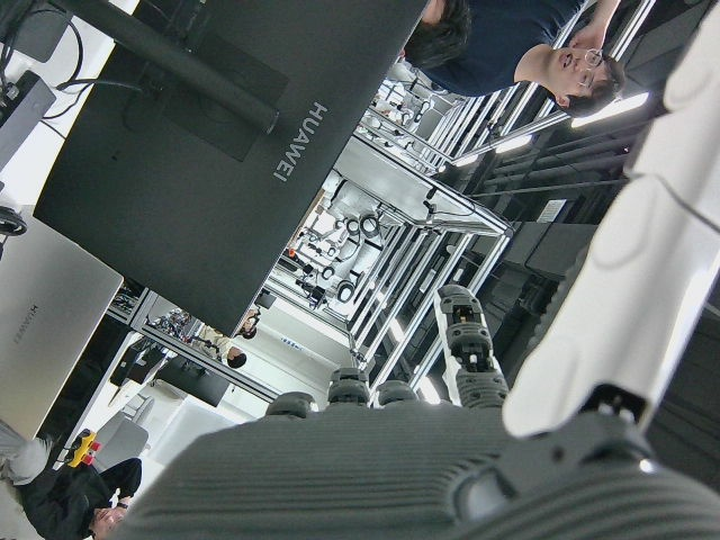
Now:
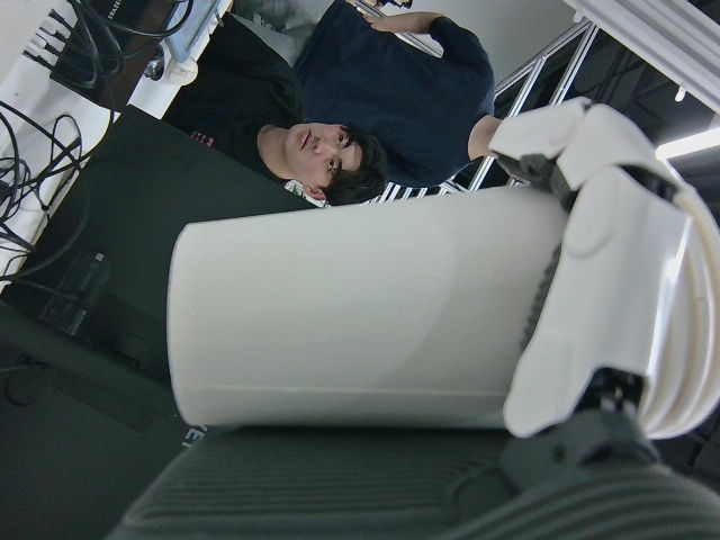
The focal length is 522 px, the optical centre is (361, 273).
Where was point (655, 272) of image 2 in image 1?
moved
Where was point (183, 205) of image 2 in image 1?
out of view
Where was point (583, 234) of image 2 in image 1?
moved
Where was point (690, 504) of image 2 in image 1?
on the gripper
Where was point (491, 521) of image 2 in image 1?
on the gripper
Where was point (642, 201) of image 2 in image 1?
moved
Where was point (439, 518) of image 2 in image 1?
on the gripper
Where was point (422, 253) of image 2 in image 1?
out of view
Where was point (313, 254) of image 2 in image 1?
out of view
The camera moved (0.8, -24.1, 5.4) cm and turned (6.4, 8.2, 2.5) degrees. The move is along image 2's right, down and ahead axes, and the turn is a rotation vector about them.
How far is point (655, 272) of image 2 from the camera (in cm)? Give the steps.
Match in image 1: it moved, so can't triangulate
Estimated depth: about 8.9 cm
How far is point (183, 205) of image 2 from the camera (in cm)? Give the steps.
Match in image 1: out of view, so can't triangulate
Estimated depth: about 61.0 cm
